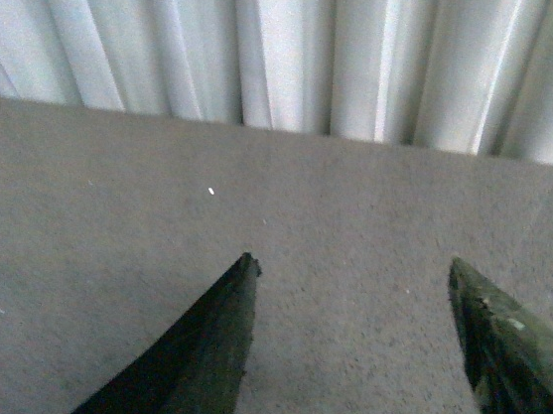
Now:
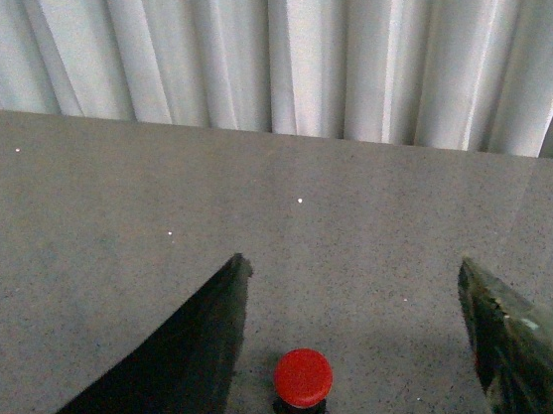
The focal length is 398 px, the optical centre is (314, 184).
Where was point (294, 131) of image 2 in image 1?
[269, 124]
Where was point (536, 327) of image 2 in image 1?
on the gripper
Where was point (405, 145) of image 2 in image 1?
[403, 145]
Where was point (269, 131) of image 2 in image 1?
[240, 123]
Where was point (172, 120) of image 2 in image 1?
[125, 107]
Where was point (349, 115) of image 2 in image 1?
[334, 111]
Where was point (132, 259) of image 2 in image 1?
[23, 307]
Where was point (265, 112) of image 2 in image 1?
[234, 102]
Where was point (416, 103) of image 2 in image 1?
[415, 100]
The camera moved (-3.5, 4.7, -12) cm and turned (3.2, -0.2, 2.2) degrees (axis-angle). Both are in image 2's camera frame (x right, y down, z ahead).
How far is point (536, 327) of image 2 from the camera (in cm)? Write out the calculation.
In image 1: it moves with the camera, so can't triangulate
Depth ≈ 7.2 cm
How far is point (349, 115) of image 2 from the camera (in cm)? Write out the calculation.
In image 1: (334, 111)
Lens distortion: small
Corrected for the turn = (334, 111) rotated by (-3.2, 0.2, -2.2) degrees = (333, 133)
Disparity in y = 133 - 115 = 18 px
Pixels from centre = 133 - 184 = -51 px
Depth = (focal length * move down - pixels from centre * move ahead) / disparity = (398 * 4.7 - (-51) * (-12)) / 18 = (1870.6 - 612) / 18 = 1258.6 / 18 = 69.9 cm
